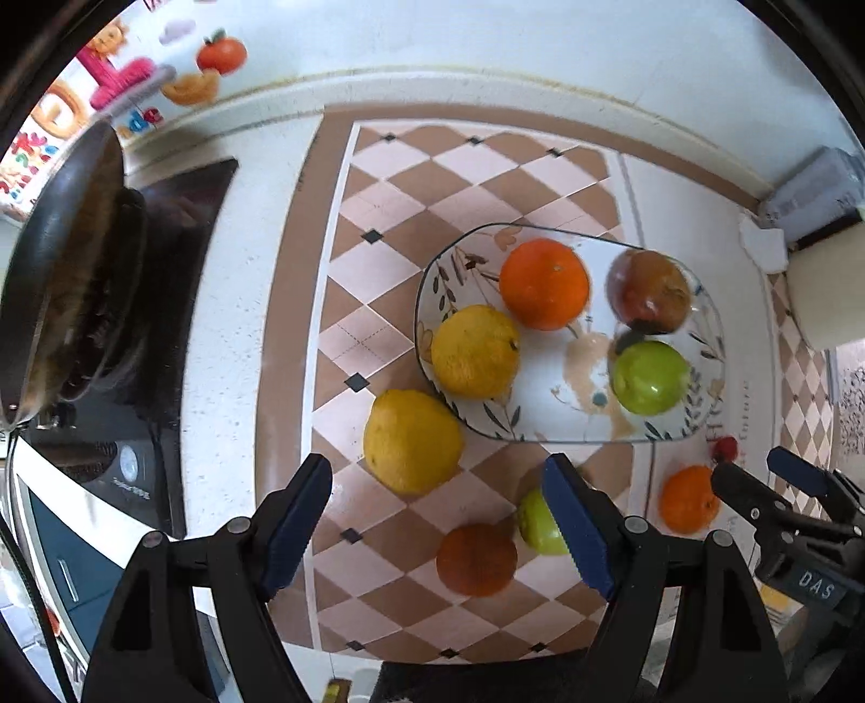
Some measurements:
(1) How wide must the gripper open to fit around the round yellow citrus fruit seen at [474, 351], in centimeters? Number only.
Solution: 5.2
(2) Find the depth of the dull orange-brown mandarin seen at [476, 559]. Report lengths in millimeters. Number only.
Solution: 183
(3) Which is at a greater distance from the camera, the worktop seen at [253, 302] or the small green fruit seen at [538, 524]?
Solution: worktop
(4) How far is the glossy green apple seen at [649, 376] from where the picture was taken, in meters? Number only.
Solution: 0.189
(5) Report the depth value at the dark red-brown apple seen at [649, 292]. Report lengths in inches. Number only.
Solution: 7.5
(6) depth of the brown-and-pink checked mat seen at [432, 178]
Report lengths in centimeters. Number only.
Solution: 26.3
